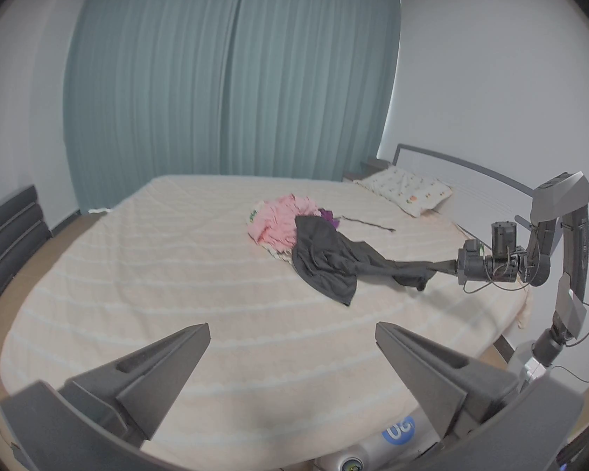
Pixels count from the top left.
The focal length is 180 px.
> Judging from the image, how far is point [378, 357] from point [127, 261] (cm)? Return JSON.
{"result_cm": 64.8}
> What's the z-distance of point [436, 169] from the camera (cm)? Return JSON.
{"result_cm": 112.9}
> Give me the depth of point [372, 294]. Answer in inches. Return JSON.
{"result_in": 17.1}
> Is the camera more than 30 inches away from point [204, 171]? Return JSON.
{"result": true}
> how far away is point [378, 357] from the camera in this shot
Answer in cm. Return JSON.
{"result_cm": 28.6}
